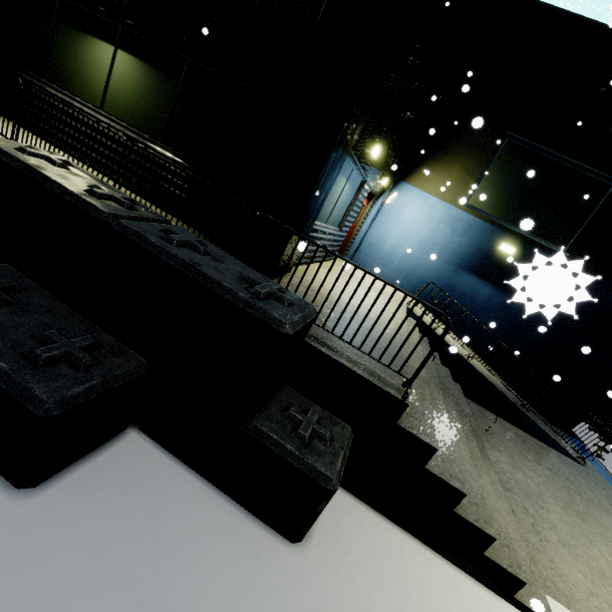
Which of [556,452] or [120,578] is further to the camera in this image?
[556,452]

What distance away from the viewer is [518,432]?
29.0ft

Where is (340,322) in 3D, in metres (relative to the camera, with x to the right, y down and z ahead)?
(0.53, 0.25, 4.89)

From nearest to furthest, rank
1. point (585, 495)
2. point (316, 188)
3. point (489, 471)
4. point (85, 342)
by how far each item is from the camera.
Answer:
point (85, 342)
point (316, 188)
point (489, 471)
point (585, 495)

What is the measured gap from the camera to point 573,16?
9.30m

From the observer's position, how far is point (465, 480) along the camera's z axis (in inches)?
162

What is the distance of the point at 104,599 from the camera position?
2027mm

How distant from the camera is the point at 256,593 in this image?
2447 millimetres

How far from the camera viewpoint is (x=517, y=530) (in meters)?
4.51

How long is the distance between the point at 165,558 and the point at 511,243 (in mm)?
13093

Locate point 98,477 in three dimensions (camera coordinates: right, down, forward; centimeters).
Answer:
(-173, 143, 266)

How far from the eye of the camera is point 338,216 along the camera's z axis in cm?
868

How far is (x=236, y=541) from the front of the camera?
2.72 meters

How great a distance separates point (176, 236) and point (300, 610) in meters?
3.36

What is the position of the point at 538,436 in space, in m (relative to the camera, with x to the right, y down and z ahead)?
(6.60, 3.71, 9.09)

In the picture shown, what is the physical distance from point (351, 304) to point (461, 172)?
8.55 metres

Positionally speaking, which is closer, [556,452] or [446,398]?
[446,398]

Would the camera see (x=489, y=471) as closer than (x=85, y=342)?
No

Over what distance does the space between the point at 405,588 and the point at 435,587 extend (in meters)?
0.41

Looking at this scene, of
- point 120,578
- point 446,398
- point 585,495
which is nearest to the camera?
point 120,578

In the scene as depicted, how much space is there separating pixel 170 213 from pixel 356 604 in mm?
6007

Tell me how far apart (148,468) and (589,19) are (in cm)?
1490

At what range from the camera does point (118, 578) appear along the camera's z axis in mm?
2148
